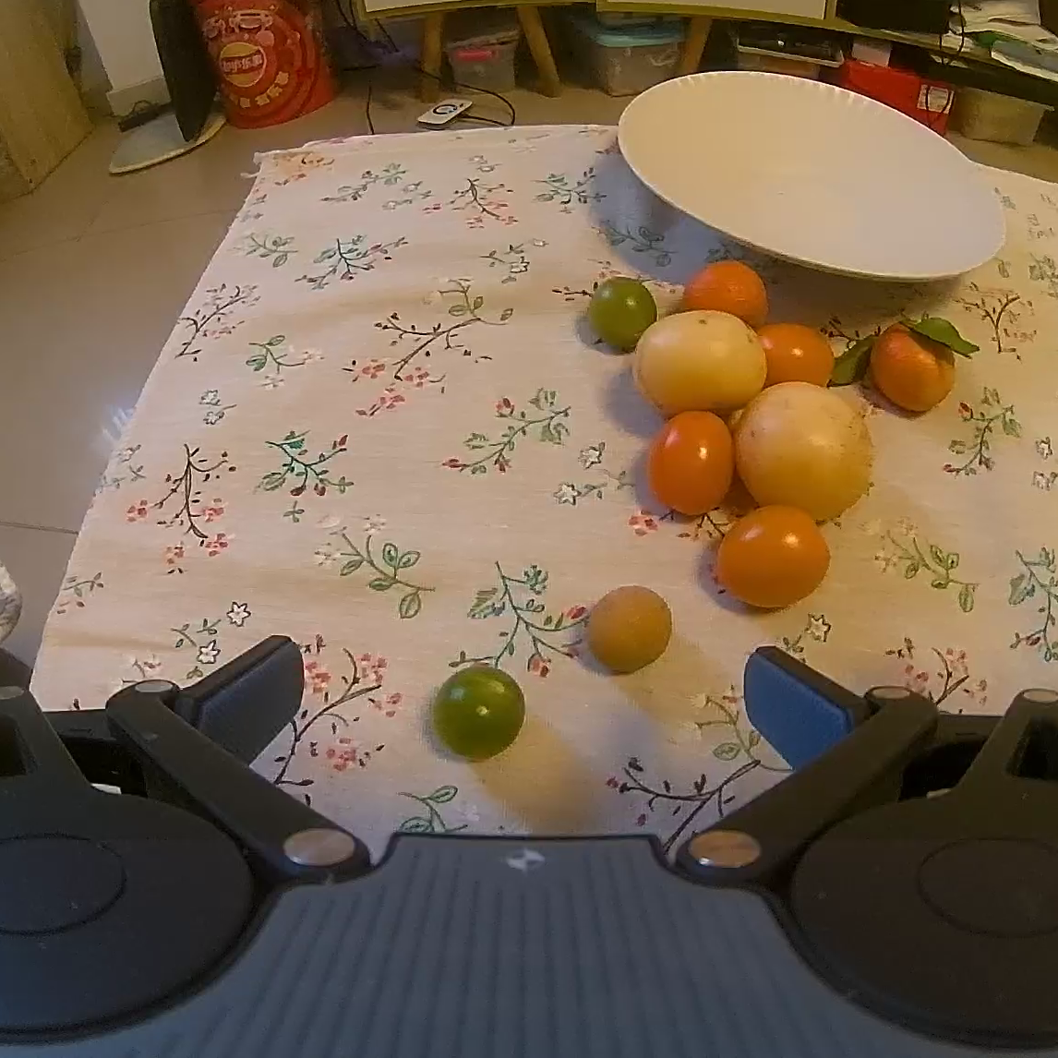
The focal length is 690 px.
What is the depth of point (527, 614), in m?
0.223
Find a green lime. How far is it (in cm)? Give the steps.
Location: (480, 705)
Endpoints: (437, 692), (518, 732)
Span in pixels = √((518 - 437)² + (732 - 692)²) = 90 px
Actual span ≈ 2.6 cm
Distance from the camera = focal length · actual span / span in pixels = 690 · 2.6 / 90 = 19.9 cm
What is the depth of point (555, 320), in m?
0.299
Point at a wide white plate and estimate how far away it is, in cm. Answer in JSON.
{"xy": [809, 172], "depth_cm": 34.9}
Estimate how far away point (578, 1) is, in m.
0.897
